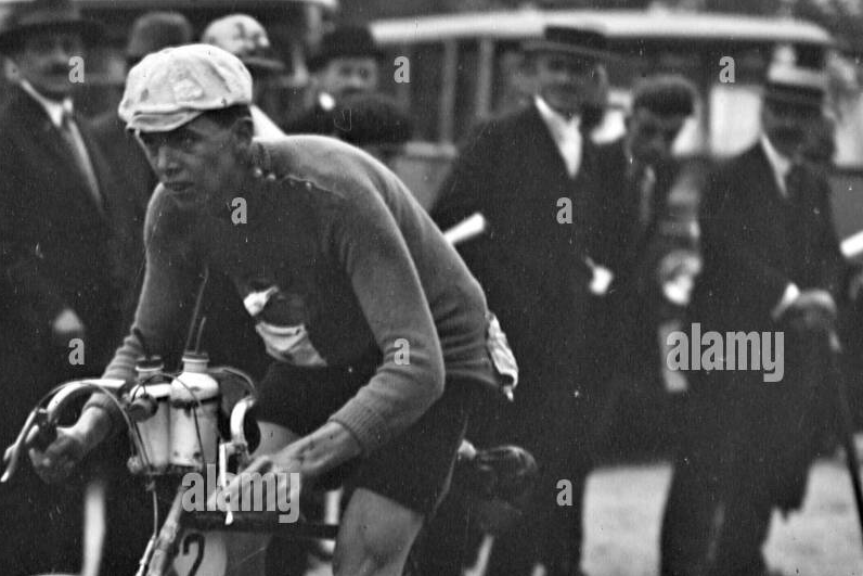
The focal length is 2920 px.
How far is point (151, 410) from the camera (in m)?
5.730
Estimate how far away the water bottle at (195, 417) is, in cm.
572.7
